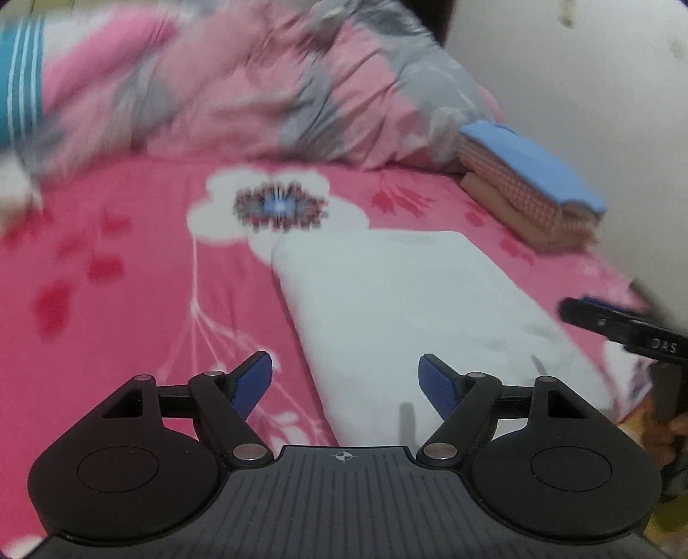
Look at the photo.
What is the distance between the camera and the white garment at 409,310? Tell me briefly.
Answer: 25.3 centimetres or so.
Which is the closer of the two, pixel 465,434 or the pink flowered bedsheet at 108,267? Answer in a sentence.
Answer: The nearer one is pixel 465,434.
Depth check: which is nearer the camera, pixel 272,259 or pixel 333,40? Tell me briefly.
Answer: Pixel 272,259.
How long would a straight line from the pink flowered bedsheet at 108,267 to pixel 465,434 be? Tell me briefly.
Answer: Straight line: 34.2 centimetres.
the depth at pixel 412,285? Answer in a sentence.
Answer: The camera is 27.8 centimetres from pixel 412,285.
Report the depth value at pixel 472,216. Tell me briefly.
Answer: 53.4 centimetres or so.
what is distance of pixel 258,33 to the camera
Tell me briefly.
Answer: About 53.7 centimetres.
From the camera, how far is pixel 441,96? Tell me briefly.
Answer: Depth: 60.1 centimetres.
